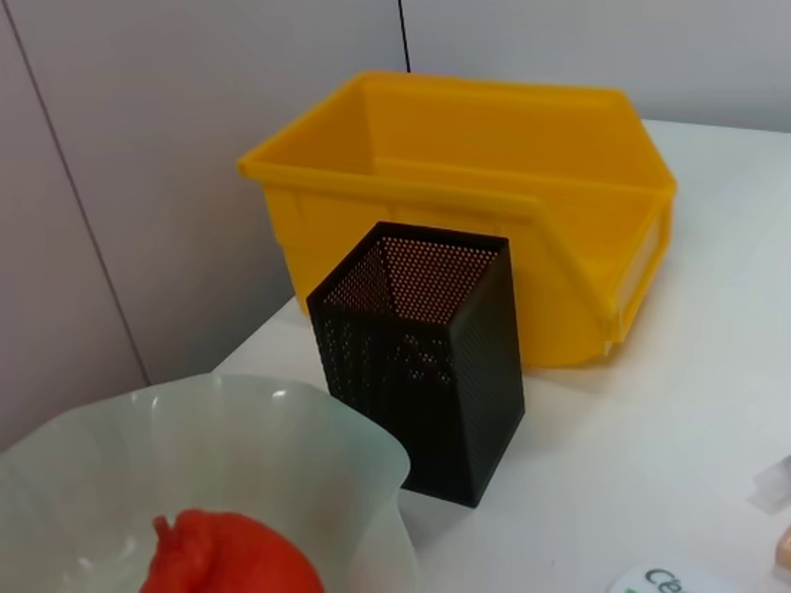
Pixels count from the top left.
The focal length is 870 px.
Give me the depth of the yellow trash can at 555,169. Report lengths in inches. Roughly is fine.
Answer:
22 in
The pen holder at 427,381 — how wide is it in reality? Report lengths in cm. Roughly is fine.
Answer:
10 cm
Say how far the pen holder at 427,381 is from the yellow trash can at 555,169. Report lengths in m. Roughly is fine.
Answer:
0.22 m
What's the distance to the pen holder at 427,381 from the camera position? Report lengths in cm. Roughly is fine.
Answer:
38 cm
